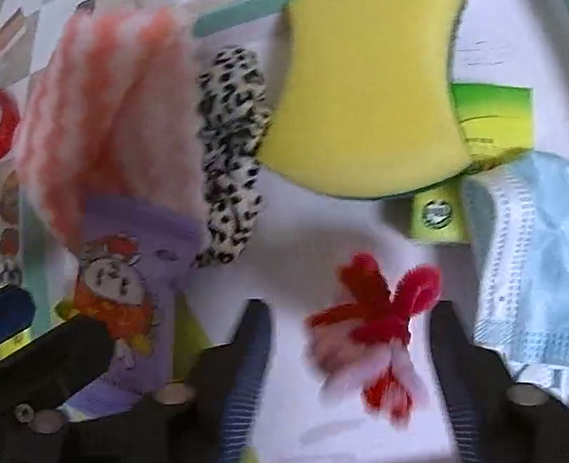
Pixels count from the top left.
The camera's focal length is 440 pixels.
Of the spot at (218, 92) and the blue mask at (544, 271), which one is farther from the camera?
Answer: The spot at (218, 92) is the farther one.
If you measured from the camera, would the spot at (54, 264) or the yellow sponge at (366, 90) be closer?
Answer: Should be the yellow sponge at (366, 90).
From where this photo was taken, how far away is the spot at (108, 98) in millimeters?
Answer: Looks like 152 mm.
Taking depth into account, what's the distance between the blue mask at (544, 271) and the spot at (108, 98) in millimeters?
Answer: Around 170 mm, point to point.
How far off is the red-and-pink pom-pom at (380, 335) from whoever took this picture in millimeters?
Answer: That's 156 mm.
In three-dimensional space, how far apart are the red-and-pink pom-pom at (380, 335) and the yellow sponge at (366, 90) in millimeters?
Answer: About 89 mm.
How far does the green packet at (492, 119) sit from the spot at (550, 289) in millimeters?
Answer: They're about 68 mm apart.
